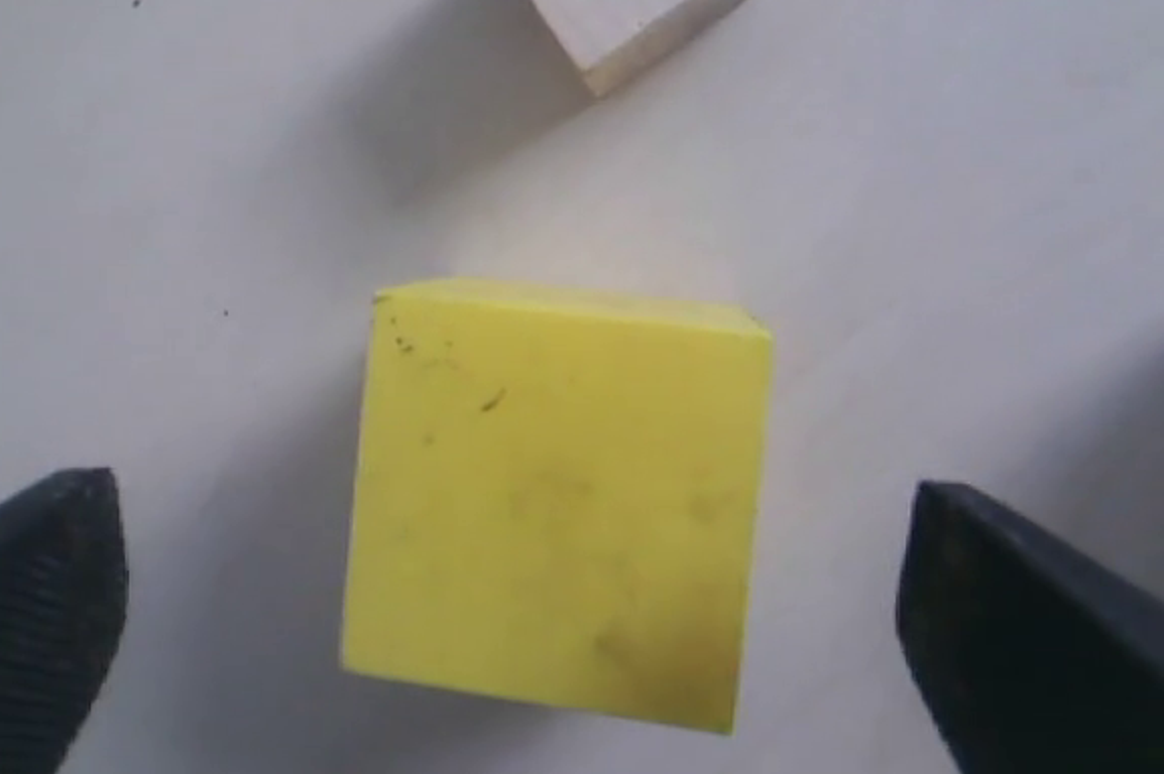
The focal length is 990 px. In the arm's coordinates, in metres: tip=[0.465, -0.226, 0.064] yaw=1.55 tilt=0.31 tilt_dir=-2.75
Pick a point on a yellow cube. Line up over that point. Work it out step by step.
Yellow cube: pixel (561, 464)
Going straight down, the gripper lands at: (548, 489)
Offset right in the image ≈ 0.002 m
Offset up in the image ≈ 0.003 m
Image right, in the arm's axes = (cos(yaw), sin(yaw)) = (cos(1.55), sin(1.55)) = (0.021, 1.000)
Image up, in the arm's axes = (-sin(yaw), cos(yaw)) = (-1.000, 0.021)
Move = offset right × image right + offset up × image up = 0.002 × (0.021, 1.000) + 0.003 × (-1.000, 0.021) = (-0.003, 0.002) m
New position = tip + move = (0.465, -0.226) + (-0.003, 0.002) = (0.462, -0.224) m
Distance to move = √((-0.003)² + 0.002²) = 0.004 m
Lined up already (within 0.02 m)? 0.004 < 0.02, so yes
